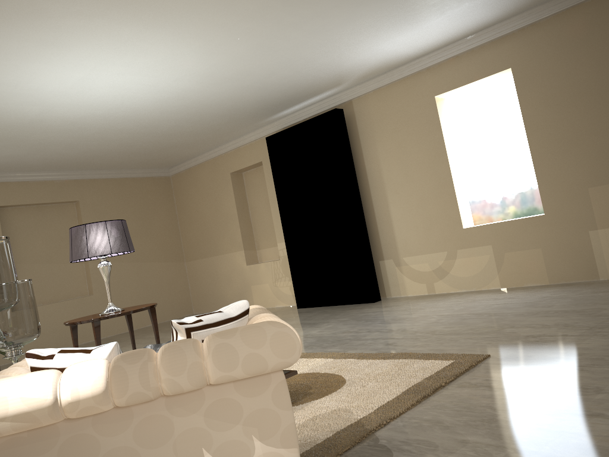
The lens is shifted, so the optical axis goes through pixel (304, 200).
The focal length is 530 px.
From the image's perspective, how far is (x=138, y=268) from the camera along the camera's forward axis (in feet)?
25.7

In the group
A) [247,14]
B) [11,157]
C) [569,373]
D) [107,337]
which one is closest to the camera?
[569,373]

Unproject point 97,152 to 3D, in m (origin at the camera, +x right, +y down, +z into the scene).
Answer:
(-2.60, -0.60, 6.63)

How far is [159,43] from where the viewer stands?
383 centimetres

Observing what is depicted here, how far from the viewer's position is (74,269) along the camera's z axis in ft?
24.0

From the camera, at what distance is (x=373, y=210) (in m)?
5.84

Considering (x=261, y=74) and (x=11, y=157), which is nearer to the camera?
(x=261, y=74)

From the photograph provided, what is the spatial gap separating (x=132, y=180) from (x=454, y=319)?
5725mm

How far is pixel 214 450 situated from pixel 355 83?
16.0 feet

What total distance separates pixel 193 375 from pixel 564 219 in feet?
13.3

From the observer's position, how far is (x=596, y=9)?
422cm

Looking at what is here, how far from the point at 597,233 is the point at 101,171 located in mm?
6369

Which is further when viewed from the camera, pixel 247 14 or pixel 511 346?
pixel 247 14

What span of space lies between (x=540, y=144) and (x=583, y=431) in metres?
3.38

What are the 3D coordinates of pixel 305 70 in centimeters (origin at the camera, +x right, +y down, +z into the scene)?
(1, -124, 502)

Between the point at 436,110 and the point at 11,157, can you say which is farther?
the point at 11,157

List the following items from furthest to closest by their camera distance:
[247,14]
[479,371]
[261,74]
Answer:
[261,74] > [247,14] > [479,371]

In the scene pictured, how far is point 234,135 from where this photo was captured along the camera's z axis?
7.09 metres

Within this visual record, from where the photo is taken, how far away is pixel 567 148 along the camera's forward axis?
4.44m

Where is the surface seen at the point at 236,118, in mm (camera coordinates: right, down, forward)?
(-807, -973, 6244)

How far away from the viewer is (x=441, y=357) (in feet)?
9.24

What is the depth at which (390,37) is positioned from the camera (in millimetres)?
4568

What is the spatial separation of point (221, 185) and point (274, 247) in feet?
4.03
